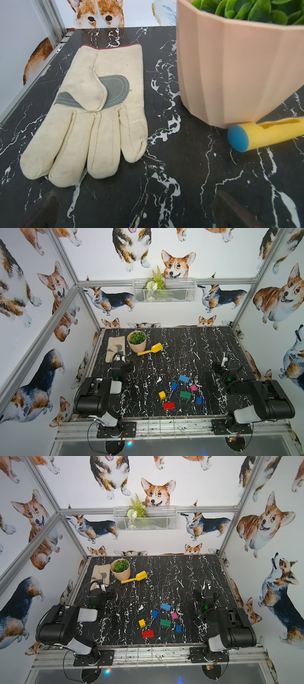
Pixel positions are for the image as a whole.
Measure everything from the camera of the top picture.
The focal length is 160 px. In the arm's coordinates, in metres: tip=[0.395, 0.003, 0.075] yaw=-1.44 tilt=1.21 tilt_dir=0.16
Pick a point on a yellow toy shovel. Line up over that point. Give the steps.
Yellow toy shovel: at (300, 126)
Where the gripper would land: (143, 222)
Gap right in the picture ≈ 0.166 m
Gap up in the picture ≈ 0.072 m
Picture right, in the arm's axes = (cos(yaw), sin(yaw)) = (cos(-1.44), sin(-1.44)) = (0.130, -0.991)
Picture up, in the arm's axes = (-sin(yaw), cos(yaw)) = (0.991, 0.130)
Move = gap right × picture right + gap up × picture up = 0.166 × (0.130, -0.991) + 0.072 × (0.991, 0.130) = (0.093, -0.155) m
Target = tip + move = (0.395, 0.003) + (0.093, -0.155) = (0.488, -0.152) m
Length of the move = √(0.093² + (-0.155)²) = 0.181 m
Lined up before the move (within 0.02 m)? 0.181 ≥ 0.02, so no
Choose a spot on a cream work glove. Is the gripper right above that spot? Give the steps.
Cream work glove: at (96, 108)
Where the gripper would land: (143, 222)
Gap right in the picture ≈ -0.058 m
Gap up in the picture ≈ 0.119 m
Picture right, in the arm's axes = (cos(yaw), sin(yaw)) = (cos(-1.44), sin(-1.44)) = (0.130, -0.991)
Picture up, in the arm's axes = (-sin(yaw), cos(yaw)) = (0.991, 0.130)
Move = gap right × picture right + gap up × picture up = -0.058 × (0.130, -0.991) + 0.119 × (0.991, 0.130) = (0.110, 0.073) m
Target = tip + move = (0.395, 0.003) + (0.110, 0.073) = (0.505, 0.076) m
Length of the move = √(0.110² + 0.073²) = 0.132 m
Lined up (within 0.02 m)? 0.132 ≥ 0.02, so no
